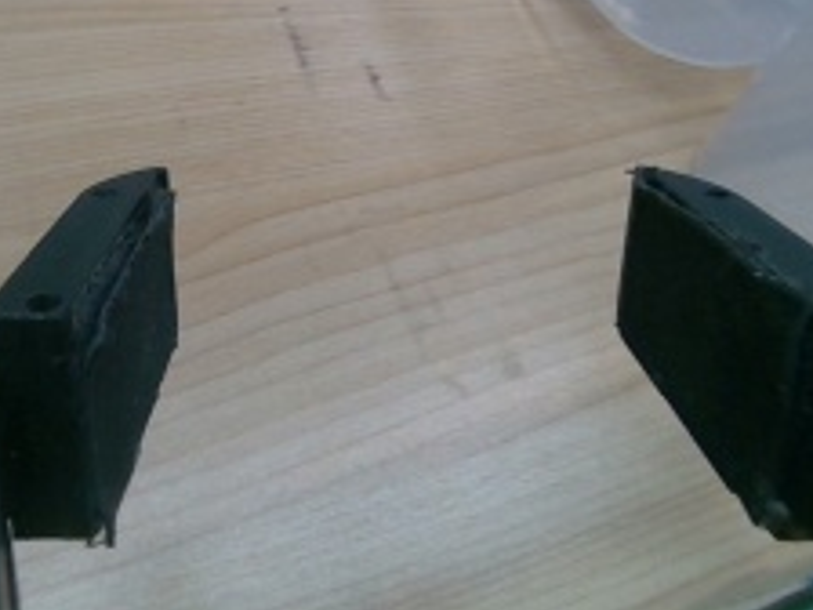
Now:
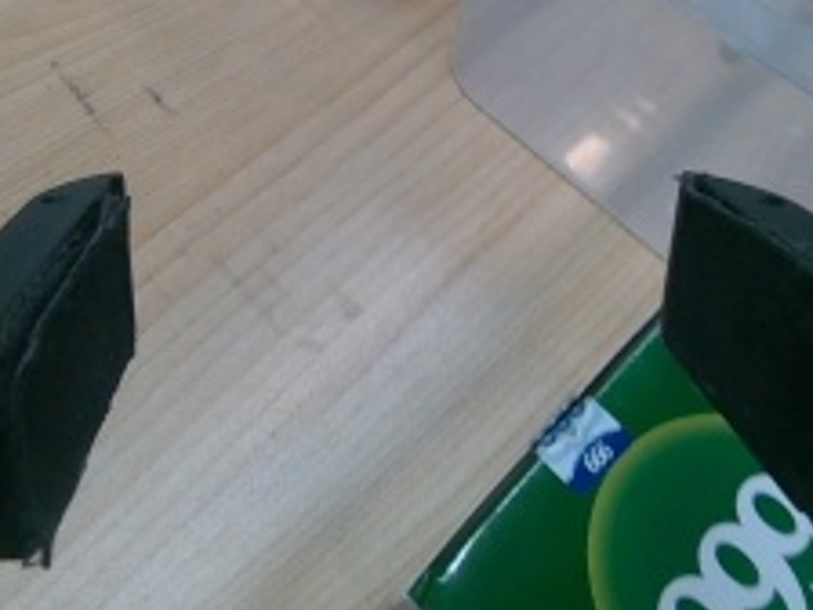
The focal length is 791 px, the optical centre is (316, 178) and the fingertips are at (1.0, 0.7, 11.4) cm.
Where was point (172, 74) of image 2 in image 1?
[396, 62]
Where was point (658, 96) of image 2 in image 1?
out of view
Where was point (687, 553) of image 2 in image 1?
out of view
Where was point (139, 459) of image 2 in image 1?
[221, 423]
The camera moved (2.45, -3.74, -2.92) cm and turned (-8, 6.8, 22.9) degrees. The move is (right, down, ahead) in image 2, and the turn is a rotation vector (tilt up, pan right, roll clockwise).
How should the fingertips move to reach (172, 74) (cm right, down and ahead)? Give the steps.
Same point in image 1: (396, 62)
Lens distortion: small
With the camera's turn undone = (396, 62) rotated by (8, -6.8, -22.9) degrees = (230, -55)
Parallax in y = -55 − 74 = -129 px
Pixels from centre = -55 − 178 = -233 px
Depth = (focal length × move down − pixels from centre × move ahead) ÷ parallax = (791 × (-3.74) − (-233) × (-2.92)) ÷ (-129) = (-2958.34 − 680.36) ÷ (-129) = -3638.7 ÷ (-129) = 28.2 cm
Right of the camera = (x − centre x) × depth ÷ focal length = (172 − 316) × 28.2 ÷ 791 = -5.1 cm
Down from the camera = (y − centre y) × depth ÷ focal length = (74 − 178) × 28.2 ÷ 791 = -3.7 cm
Offset = (right, down, depth) − fingertips = (-5.1, -3.7, 28.2) − (1.0, 0.7, 11.4) = (-6.1, -4.4, 16.8) cm
Is that point where the fingertips would close? no
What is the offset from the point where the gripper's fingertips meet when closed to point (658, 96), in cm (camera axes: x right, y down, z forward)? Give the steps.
Same point in image 1: out of view, so can't triangulate
Estimated depth ≈ 20.7 cm
Right of the camera = (x − centre x) × depth ÷ focal length = (658 − 316) × 20.7 ÷ 791 = 8.9 cm
Down from the camera = (y − centre y) × depth ÷ focal length = (96 − 178) × 20.7 ÷ 791 = -2.1 cm
Offset = (right, down, depth) − fingertips = (8.9, -2.1, 20.7) − (1.0, 0.7, 11.4) = (7.9, -2.8, 9.3) cm
Is that point where the fingertips would close? no
